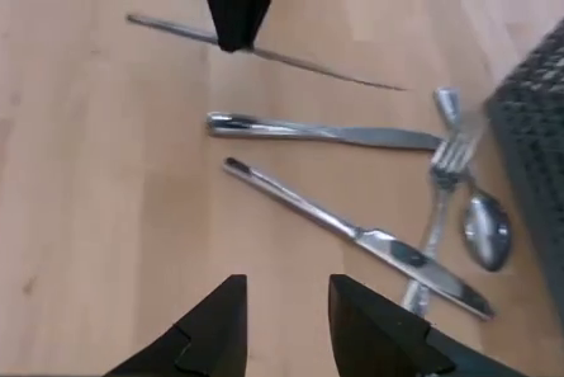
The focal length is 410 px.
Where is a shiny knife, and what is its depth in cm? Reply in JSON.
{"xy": [236, 126], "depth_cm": 32.5}
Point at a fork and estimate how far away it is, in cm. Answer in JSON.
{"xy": [453, 154], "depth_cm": 35.7}
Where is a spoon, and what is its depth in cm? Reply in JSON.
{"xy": [487, 226], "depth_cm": 32.3}
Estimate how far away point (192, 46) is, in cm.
35.7
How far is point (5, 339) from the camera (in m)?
0.24
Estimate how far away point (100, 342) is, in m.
0.24
